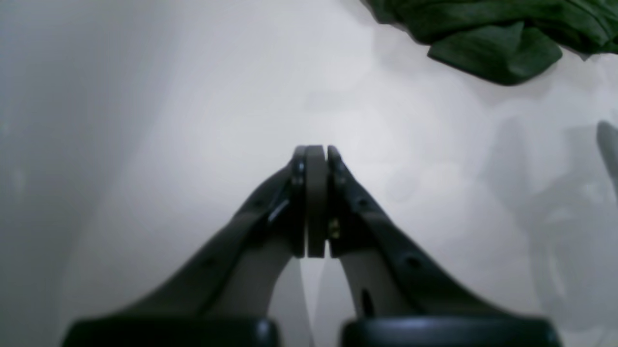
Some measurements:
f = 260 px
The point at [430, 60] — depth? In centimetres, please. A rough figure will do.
The depth is 20 cm.
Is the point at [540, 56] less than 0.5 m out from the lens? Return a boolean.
true
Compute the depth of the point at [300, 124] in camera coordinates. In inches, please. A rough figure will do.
Estimated at 8 in.
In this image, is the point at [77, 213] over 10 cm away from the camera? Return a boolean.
true
